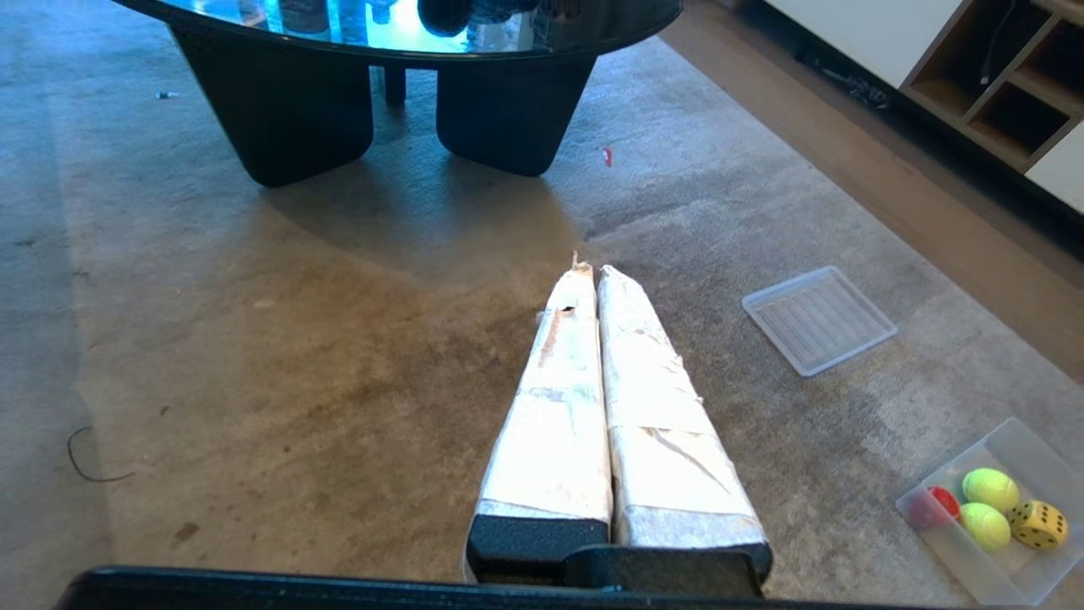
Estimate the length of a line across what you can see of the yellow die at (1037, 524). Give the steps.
True size: about 6.9 cm
Endpoints: (1037, 501), (1037, 548)
Size in the image = 548 - 501 = 47 px
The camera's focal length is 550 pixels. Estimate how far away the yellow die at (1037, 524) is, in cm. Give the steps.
Depth = focal length * true size / size in the image = 550 * 6.9 / 47 = 80.7 cm
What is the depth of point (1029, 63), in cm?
126.6
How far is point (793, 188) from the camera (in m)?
1.30
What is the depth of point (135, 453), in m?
0.69
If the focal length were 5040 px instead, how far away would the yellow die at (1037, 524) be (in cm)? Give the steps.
Depth = focal length * true size / size in the image = 5040 * 6.9 / 47 = 739.9 cm
